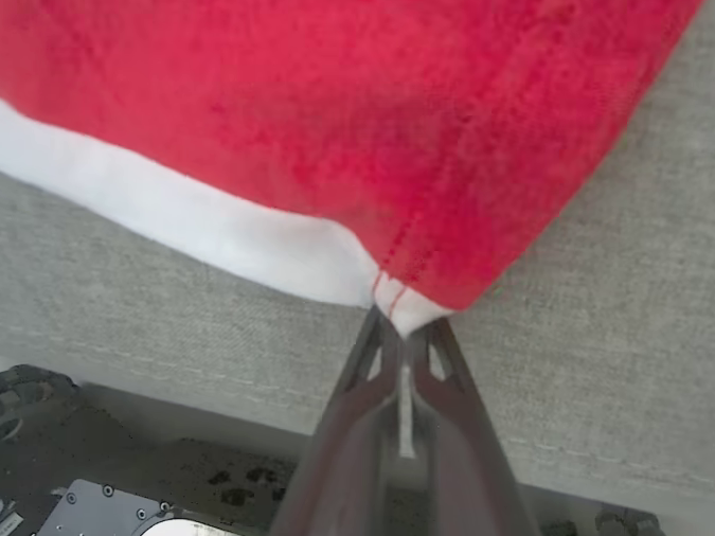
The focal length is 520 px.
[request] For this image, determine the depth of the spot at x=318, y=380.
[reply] The spot at x=318, y=380 sits about 11.8 cm away.
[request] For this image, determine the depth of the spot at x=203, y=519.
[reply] The spot at x=203, y=519 sits about 34.4 cm away.
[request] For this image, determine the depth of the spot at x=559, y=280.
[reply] The spot at x=559, y=280 sits about 8.5 cm away.
